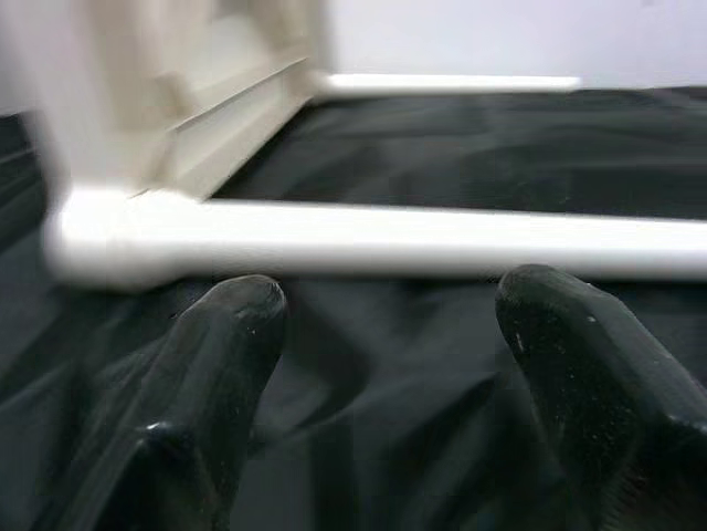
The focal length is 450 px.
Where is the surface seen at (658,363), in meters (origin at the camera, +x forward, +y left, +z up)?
(0.062, -0.041, -0.014)

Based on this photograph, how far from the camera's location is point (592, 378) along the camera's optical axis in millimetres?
67

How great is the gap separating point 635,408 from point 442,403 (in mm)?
110

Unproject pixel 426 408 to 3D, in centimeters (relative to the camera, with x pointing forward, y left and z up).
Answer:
(16.3, -2.4, -5.3)

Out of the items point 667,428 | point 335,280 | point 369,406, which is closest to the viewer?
point 667,428

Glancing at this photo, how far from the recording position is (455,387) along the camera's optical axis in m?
0.168

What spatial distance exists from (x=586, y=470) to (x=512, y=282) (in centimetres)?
3.9

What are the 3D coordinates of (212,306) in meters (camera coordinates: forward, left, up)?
(0.077, 0.025, -0.008)

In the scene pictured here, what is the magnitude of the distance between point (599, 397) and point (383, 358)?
0.121m

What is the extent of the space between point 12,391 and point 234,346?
0.165 m

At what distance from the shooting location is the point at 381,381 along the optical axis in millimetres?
172

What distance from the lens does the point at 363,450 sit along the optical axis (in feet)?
0.505

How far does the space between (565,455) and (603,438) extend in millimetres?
12

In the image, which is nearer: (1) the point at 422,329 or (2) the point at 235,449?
(2) the point at 235,449

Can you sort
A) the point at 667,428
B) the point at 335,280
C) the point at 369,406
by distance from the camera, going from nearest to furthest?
the point at 667,428 → the point at 369,406 → the point at 335,280

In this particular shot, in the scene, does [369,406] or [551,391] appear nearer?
[551,391]

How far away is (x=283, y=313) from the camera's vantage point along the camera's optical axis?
0.322ft

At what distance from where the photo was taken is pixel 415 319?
205 millimetres

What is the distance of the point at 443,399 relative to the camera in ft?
0.539

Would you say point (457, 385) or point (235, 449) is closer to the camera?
point (235, 449)

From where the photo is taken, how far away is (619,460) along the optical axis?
6.2 cm

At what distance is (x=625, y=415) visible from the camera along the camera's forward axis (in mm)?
60

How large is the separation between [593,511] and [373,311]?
0.147 m
